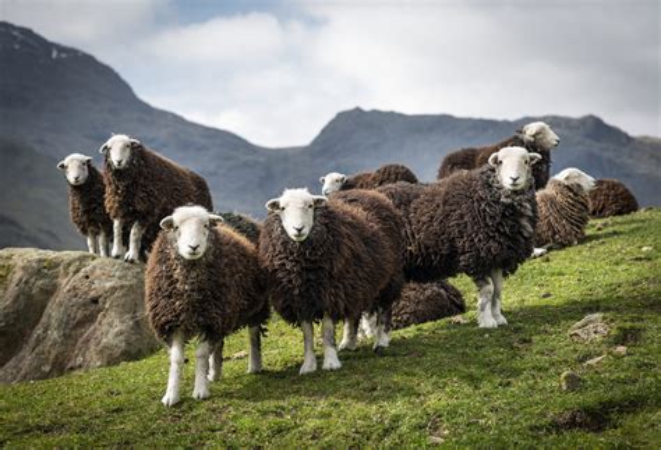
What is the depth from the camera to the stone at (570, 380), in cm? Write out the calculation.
Edge pixels: (559, 380), (581, 380)
True span across the line of sight ≈ 31.0 cm
Apparent span = 581 − 559 = 22 px
Focal length ≈ 740 px
Distance from the camera = focal length × true span ÷ apparent span = 740 × 31.0 ÷ 22 = 1042.7 cm
